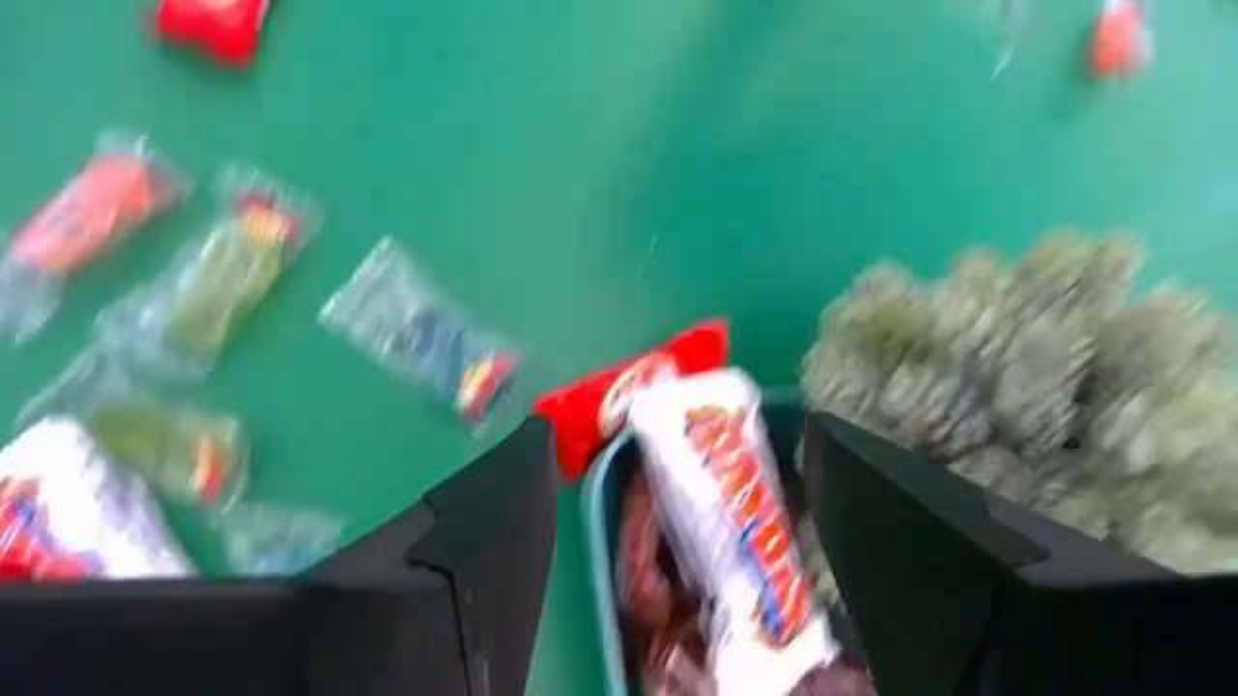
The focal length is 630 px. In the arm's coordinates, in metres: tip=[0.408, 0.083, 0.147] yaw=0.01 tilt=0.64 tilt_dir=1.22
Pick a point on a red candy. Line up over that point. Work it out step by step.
Red candy: pixel (583, 406)
Going straight down, the gripper lands at: (550, 476)
Gap right in the image ~ 0.008 m
Gap up in the image ~ 0.025 m
Image right, in the arm's axes = (cos(yaw), sin(yaw)) = (cos(0.01), sin(0.01)) = (1.000, 0.010)
Image up, in the arm's axes = (-sin(yaw), cos(yaw)) = (-0.010, 1.000)
Move = gap right * image right + gap up * image up = 0.008 * (1.000, 0.010) + 0.025 * (-0.010, 1.000) = (0.008, 0.025) m
Goal = tip + move = (0.408, 0.083) + (0.008, 0.025) = (0.416, 0.108) m
Length of the move = sqrt(0.008**2 + 0.025**2) = 0.026 m
Lined up already (within 0.02 m)? 0.026 >= 0.02, so no
